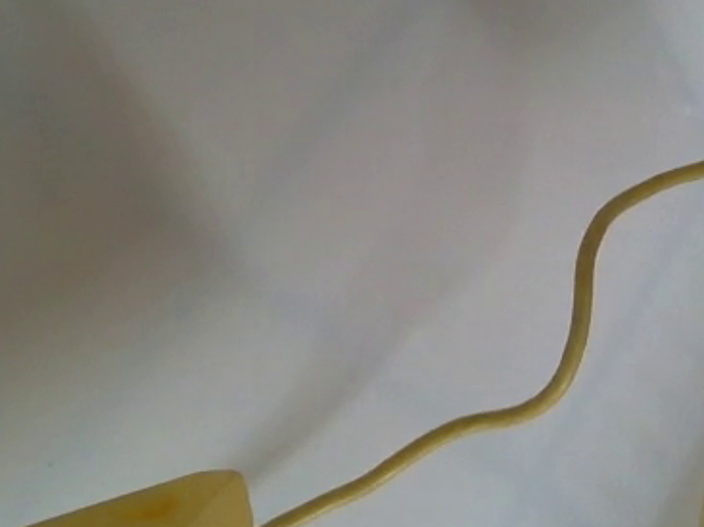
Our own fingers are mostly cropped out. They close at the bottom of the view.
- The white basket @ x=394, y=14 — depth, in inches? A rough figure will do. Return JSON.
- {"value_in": 5}
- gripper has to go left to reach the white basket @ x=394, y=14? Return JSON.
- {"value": true}
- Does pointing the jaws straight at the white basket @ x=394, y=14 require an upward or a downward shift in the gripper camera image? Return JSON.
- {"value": "up"}
